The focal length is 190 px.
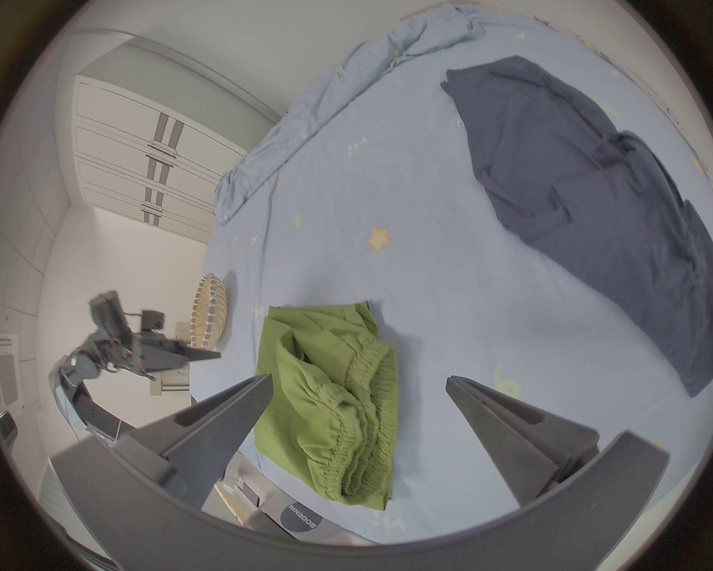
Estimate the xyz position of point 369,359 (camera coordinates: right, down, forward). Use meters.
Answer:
(0.014, 0.073, 0.185)

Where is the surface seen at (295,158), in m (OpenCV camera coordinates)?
(-0.189, -0.398, 0.524)

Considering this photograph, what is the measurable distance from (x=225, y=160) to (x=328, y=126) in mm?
1097

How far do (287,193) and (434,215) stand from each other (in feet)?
1.366

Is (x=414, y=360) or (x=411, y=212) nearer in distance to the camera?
(x=414, y=360)

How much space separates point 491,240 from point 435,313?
9.8 cm

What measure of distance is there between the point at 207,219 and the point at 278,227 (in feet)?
6.084

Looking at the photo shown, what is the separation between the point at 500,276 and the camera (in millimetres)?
162

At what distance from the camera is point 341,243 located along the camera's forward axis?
0.305 meters

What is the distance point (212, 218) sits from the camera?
1.608m

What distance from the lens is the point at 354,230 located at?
294 mm

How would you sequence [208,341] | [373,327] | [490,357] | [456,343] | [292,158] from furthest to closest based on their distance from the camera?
[292,158] → [208,341] → [373,327] → [456,343] → [490,357]

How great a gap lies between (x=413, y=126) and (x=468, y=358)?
362 millimetres

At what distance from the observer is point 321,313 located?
26.8 centimetres

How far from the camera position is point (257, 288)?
45.1 cm

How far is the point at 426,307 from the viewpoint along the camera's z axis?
0.667 feet

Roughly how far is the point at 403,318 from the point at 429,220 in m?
0.124

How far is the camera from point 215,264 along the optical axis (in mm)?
820

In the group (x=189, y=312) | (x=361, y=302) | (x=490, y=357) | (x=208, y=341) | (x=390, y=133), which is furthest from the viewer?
(x=189, y=312)

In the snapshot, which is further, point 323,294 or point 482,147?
point 323,294

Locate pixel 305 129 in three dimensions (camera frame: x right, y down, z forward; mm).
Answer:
(-159, -490, 491)

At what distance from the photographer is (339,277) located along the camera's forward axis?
0.291 metres

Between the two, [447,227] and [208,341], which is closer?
[447,227]
